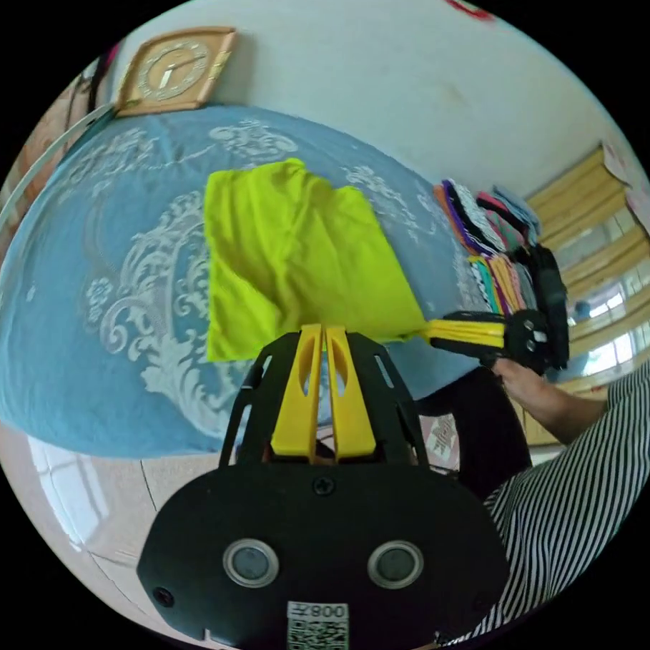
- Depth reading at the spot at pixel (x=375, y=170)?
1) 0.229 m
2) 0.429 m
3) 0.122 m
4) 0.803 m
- 4) 0.803 m
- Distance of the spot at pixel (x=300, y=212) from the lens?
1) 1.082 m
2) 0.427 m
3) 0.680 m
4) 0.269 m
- 2) 0.427 m
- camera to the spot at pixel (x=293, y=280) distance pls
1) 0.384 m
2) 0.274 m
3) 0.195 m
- 1) 0.384 m
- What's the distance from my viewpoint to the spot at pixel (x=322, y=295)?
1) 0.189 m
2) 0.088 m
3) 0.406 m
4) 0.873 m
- 3) 0.406 m
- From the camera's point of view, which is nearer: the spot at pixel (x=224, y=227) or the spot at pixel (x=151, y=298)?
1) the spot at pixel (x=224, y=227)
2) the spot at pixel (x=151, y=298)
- 2) the spot at pixel (x=151, y=298)
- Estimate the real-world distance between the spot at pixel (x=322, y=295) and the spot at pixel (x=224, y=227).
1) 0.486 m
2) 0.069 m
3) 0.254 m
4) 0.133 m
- 3) 0.254 m
